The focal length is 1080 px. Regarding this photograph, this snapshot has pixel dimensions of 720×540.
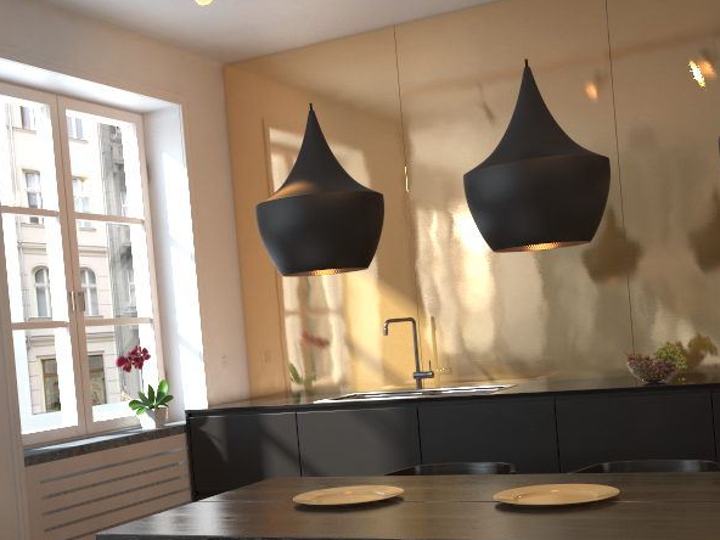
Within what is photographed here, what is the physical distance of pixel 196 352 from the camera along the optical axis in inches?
224

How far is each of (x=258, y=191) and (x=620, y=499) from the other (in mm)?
3465

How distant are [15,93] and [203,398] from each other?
183cm

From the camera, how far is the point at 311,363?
19.4 ft

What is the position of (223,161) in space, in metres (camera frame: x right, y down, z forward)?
(-0.77, -0.61, 6.09)

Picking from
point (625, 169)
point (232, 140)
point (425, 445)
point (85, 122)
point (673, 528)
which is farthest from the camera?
point (85, 122)

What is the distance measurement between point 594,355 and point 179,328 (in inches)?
84.5

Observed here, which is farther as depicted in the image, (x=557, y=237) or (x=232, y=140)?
(x=232, y=140)

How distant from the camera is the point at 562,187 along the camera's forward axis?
298 centimetres

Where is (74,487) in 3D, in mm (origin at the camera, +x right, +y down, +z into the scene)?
(-1258, 956, 4616)

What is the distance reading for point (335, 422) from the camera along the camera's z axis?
5.08 meters

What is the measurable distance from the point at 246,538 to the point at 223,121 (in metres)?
3.64

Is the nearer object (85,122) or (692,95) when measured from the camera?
(692,95)

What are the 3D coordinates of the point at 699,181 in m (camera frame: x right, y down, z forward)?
(1.55, -0.40, 5.11)

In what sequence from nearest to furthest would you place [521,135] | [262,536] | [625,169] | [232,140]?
[262,536]
[521,135]
[625,169]
[232,140]

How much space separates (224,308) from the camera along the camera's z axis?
593cm

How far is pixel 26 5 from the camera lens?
4.72 meters

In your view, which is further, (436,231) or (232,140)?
(232,140)

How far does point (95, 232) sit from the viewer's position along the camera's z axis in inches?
2005

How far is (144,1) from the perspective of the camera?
16.2 feet

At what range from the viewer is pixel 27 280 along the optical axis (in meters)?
48.1

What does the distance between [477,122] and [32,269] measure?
45582 mm

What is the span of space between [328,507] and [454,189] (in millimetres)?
2647
